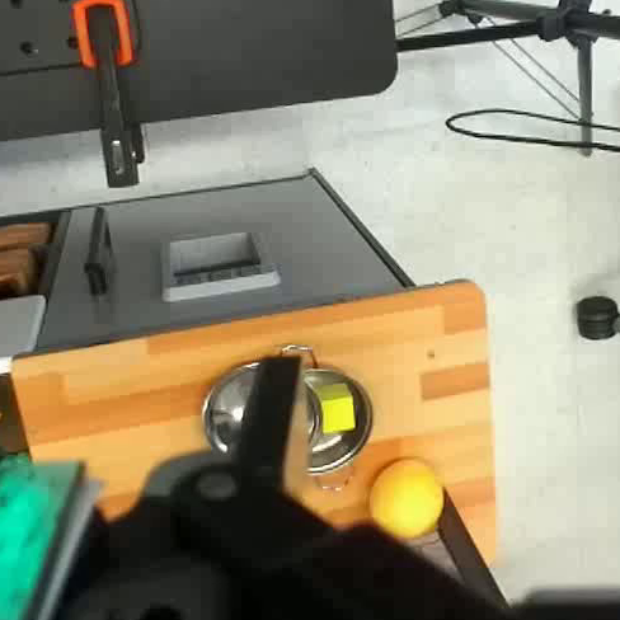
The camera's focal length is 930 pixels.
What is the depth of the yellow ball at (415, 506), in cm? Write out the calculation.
Physical size ≈ 6.6 cm
Edges: (381, 472), (435, 526)
Size in pixels = √((435 - 381)² + (526 - 472)²) = 76 px
Depth = focal length × physical size / size in pixels = 930 × 6.6 / 76 = 80.8 cm
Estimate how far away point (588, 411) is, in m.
1.527
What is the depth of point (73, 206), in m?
1.217
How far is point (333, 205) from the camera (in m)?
1.107
